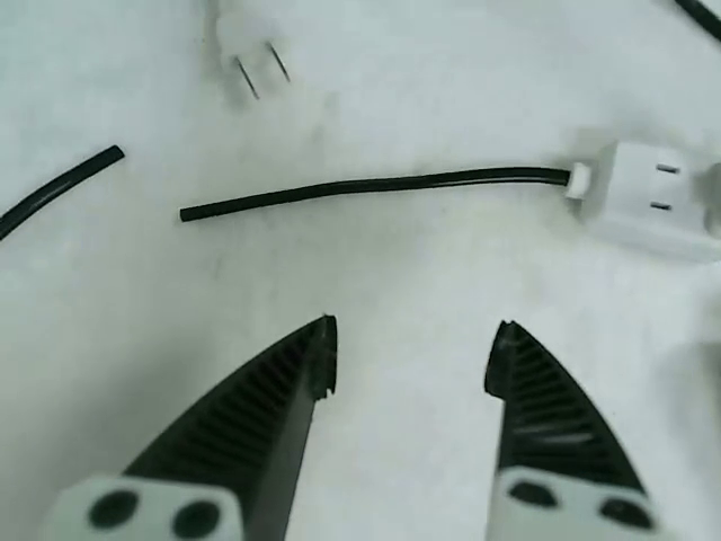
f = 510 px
Q1. how far away is the spot at pixel (500, 289) from the camera in this shot
A1. 17.6 centimeters.

Q2. What depth does the camera see the spot at pixel (564, 171) at?
A2. 18.0 centimeters.

Q3. From the camera's point of view, is the spot at pixel (513, 390) or the spot at pixel (701, 158) farther away?
A3. The spot at pixel (701, 158).

Q4. Are the camera and the spot at pixel (613, 402) separated by more than 10 centimeters? Reply YES or NO.
A4. YES.

Q5. Report the point-to-point distance between the spot at pixel (236, 215) and the spot at pixel (613, 402).
A5. 14.4 centimeters.

